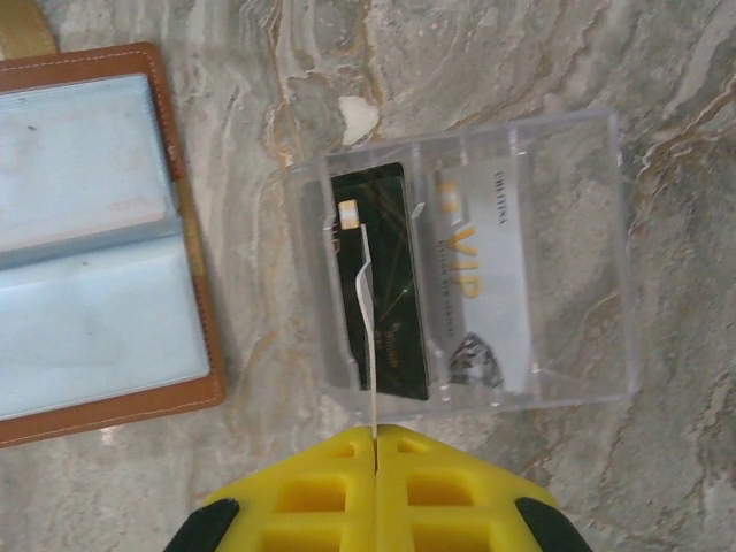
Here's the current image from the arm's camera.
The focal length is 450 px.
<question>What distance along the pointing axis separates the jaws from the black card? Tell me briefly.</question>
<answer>8.8 centimeters forward.</answer>
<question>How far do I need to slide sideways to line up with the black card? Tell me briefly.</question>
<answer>It comes to 0.3 centimeters to the right.</answer>
